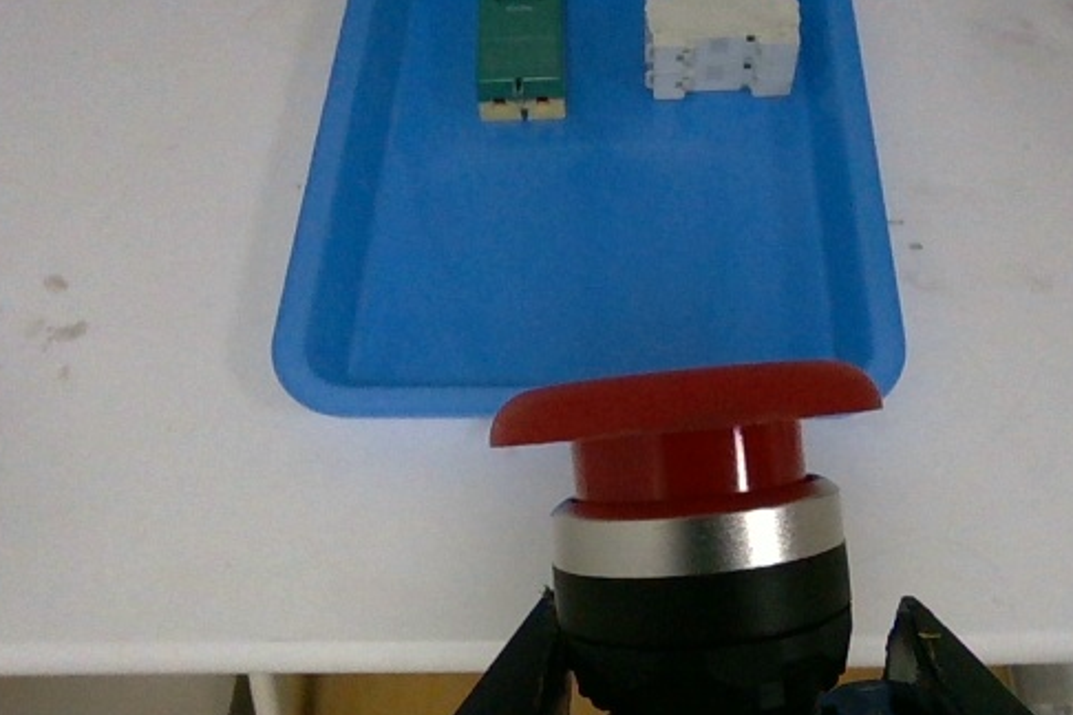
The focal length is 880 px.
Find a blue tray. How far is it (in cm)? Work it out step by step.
Position in the image: (477, 263)
Endpoints: (314, 154), (875, 154)
Span in pixels = 875 - 314 = 561 px
Physical span ≈ 26.3 cm
Depth = focal length * physical span / span in pixels = 880 * 26.3 / 561 = 41.3 cm
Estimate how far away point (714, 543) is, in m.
0.076
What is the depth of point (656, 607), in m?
0.077
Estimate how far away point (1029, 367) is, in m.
0.400
